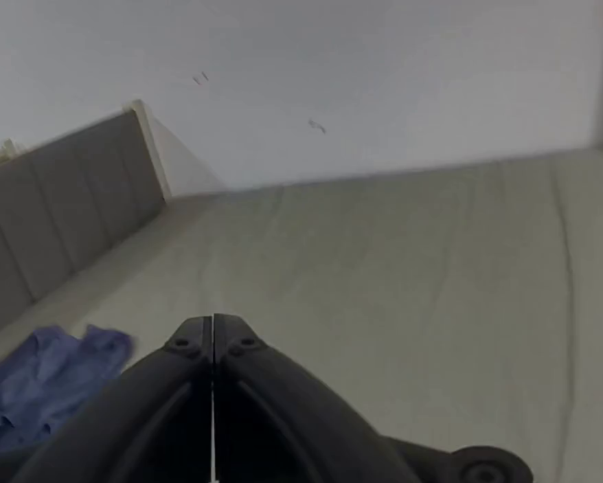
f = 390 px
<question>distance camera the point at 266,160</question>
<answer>120.1 centimetres.</answer>
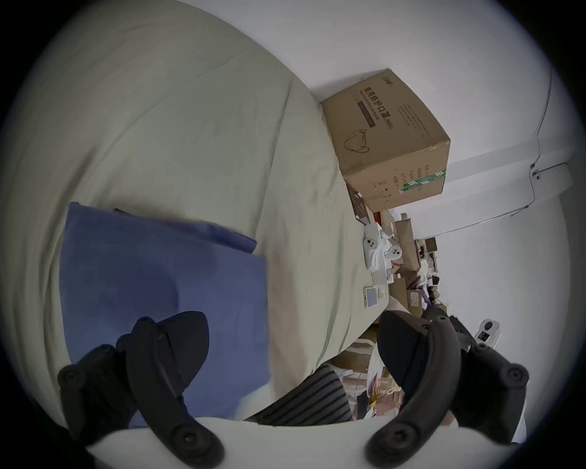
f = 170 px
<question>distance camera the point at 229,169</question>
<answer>22.2 centimetres.</answer>
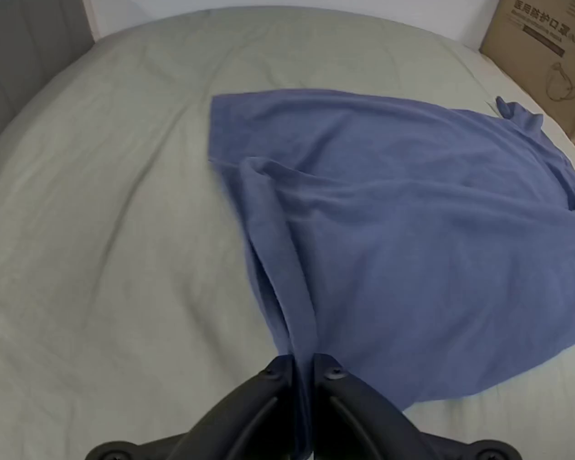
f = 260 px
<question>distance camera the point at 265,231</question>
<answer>17.5 centimetres.</answer>
